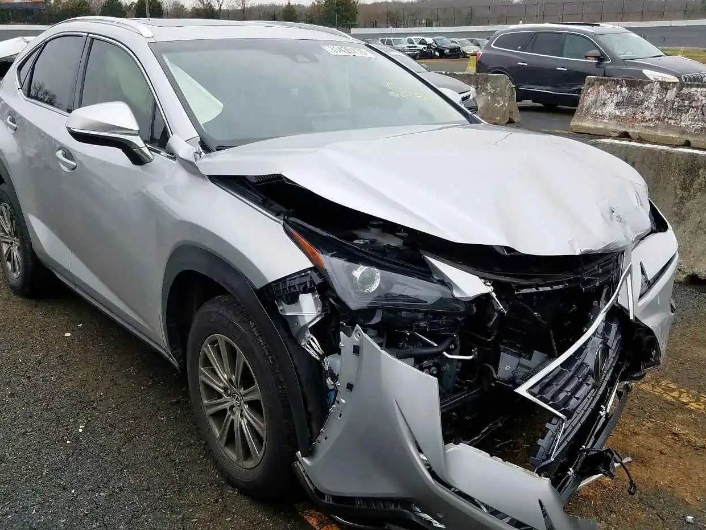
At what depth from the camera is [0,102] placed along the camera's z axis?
459cm

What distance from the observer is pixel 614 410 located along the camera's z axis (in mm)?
2631

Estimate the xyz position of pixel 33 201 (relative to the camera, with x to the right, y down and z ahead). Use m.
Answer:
(-1.92, -0.38, 4.01)

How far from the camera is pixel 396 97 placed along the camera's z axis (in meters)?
3.69

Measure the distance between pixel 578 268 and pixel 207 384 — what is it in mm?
1535

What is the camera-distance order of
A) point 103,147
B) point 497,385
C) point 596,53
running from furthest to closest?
1. point 596,53
2. point 103,147
3. point 497,385

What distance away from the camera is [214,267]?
2.50 m

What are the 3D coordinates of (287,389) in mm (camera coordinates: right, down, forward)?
(-225, 422, 2264)

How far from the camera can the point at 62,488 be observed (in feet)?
9.17

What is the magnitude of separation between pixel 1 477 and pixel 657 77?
12.3 metres

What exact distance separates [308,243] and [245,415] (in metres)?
0.78

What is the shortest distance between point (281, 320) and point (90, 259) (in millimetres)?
1680

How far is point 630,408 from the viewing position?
346cm

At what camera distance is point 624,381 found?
2.76 m

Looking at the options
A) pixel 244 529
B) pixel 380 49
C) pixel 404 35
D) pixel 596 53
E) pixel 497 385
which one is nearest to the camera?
pixel 497 385

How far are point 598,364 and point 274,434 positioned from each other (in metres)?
1.16

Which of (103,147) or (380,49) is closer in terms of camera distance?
(103,147)

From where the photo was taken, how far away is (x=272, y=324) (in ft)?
7.43

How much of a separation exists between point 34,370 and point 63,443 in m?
0.89

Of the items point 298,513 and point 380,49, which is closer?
point 298,513

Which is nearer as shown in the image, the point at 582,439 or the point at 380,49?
the point at 582,439

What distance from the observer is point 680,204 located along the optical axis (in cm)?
519

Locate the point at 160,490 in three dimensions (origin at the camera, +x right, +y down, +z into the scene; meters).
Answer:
(-0.82, 0.95, 2.79)
